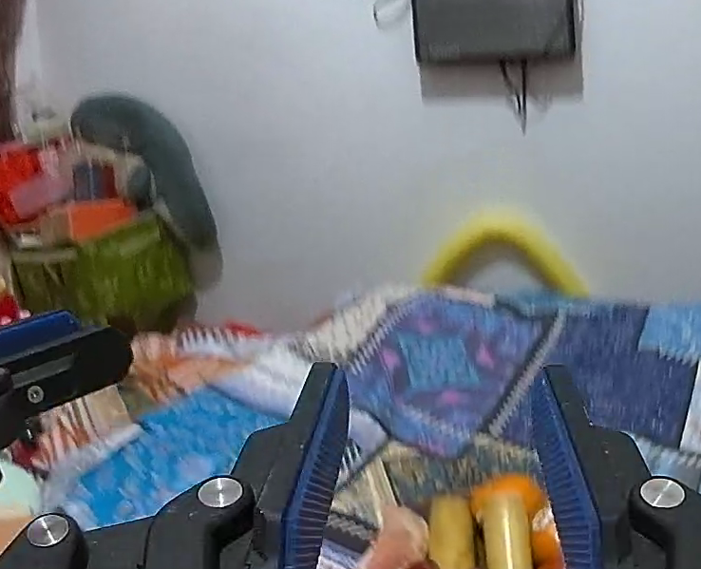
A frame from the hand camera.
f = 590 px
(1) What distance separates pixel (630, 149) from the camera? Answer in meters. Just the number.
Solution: 1.30
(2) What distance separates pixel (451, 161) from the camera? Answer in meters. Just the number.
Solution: 1.49
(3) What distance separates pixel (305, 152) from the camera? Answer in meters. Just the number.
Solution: 1.65
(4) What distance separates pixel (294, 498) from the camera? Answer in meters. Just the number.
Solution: 0.09
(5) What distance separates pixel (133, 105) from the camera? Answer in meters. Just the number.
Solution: 1.66
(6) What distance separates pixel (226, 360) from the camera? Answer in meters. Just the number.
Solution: 1.06
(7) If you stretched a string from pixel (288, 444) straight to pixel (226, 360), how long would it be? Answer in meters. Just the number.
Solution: 1.00
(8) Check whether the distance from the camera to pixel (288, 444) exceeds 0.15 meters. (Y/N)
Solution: N
